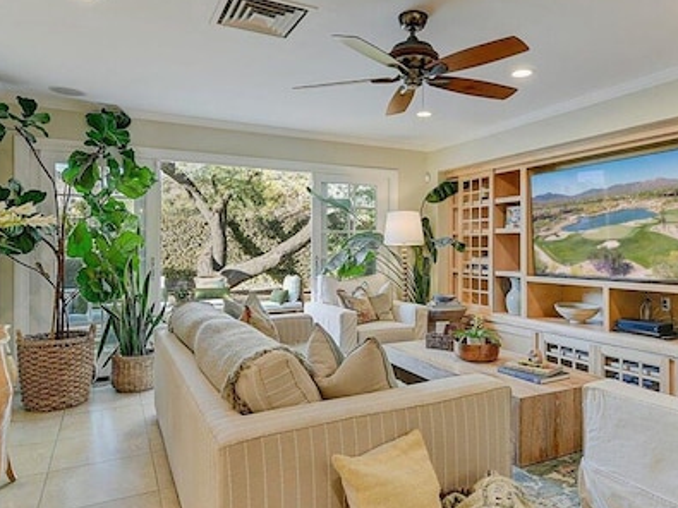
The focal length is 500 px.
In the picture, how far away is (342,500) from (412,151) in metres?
5.09

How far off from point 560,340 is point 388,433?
10.6ft

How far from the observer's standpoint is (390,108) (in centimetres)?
321

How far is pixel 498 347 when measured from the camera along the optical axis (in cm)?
335

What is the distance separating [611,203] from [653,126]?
0.69 meters

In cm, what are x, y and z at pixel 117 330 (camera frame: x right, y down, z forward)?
(-188, 67, 442)

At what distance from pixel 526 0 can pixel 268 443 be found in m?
2.47

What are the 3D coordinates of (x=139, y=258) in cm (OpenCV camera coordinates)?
(-180, 6, 475)

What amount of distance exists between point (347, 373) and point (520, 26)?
7.47 ft

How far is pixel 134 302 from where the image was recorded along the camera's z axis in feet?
14.5

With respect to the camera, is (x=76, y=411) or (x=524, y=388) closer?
(x=524, y=388)

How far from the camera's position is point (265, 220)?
28.0 feet

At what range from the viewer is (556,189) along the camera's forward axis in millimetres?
4668

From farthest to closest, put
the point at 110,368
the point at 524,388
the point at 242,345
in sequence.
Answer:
the point at 110,368, the point at 524,388, the point at 242,345

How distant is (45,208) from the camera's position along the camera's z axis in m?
4.62

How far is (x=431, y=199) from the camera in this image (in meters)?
5.86

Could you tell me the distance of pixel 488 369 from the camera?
317cm

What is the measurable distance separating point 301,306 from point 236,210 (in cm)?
312

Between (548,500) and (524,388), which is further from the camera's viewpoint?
(524,388)

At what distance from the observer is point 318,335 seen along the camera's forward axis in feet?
6.66

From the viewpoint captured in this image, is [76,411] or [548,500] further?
[76,411]

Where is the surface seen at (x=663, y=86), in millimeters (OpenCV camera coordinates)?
(2360, -1208, 3560)

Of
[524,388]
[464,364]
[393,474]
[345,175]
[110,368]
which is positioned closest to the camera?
[393,474]
